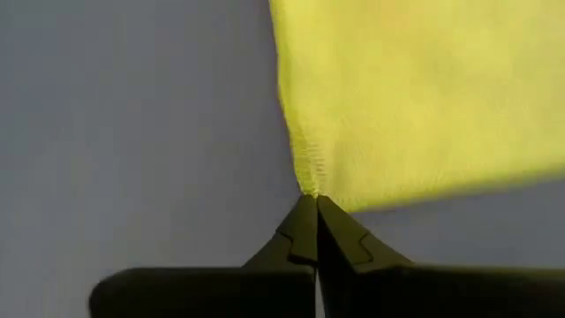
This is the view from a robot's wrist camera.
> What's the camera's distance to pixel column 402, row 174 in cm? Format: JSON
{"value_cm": 14.0}
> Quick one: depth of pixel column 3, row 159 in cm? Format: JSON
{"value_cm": 19.0}
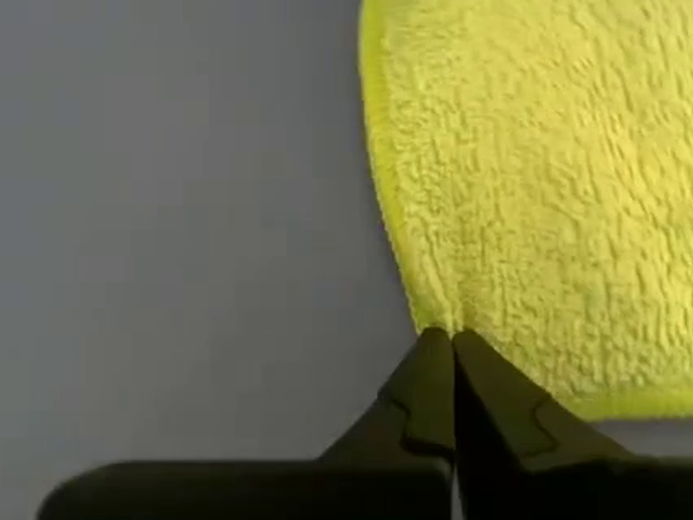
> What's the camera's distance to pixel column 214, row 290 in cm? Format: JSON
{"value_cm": 10.7}
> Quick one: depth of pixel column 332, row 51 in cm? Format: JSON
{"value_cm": 11.2}
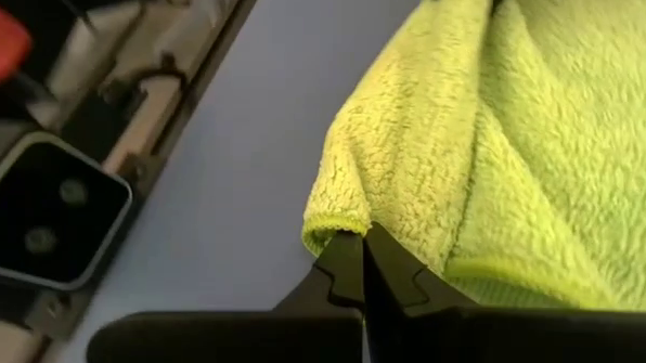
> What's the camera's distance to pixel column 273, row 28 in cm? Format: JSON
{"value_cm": 18.6}
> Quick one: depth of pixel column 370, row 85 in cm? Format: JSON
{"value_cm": 13.6}
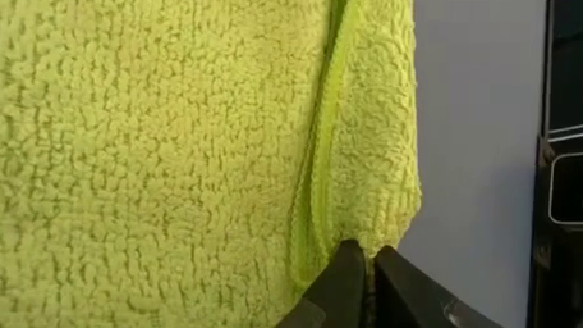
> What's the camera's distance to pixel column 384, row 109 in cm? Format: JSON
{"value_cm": 11.7}
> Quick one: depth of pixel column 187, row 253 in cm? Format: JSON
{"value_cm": 10.7}
